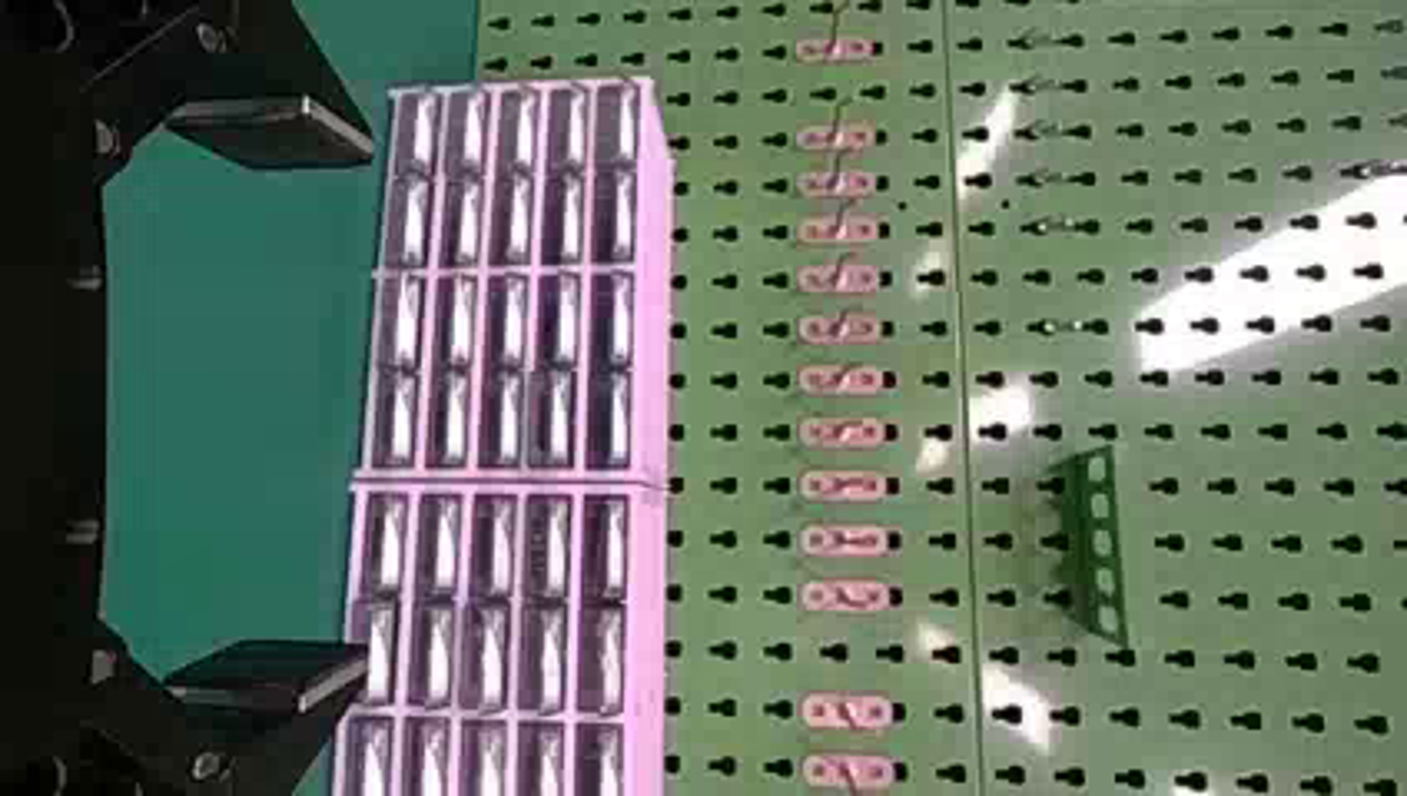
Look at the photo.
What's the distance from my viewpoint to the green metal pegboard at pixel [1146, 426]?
0.648 m.
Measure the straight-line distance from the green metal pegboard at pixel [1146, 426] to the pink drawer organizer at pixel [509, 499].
0.561 m.
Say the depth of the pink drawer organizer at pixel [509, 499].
0.531 m.
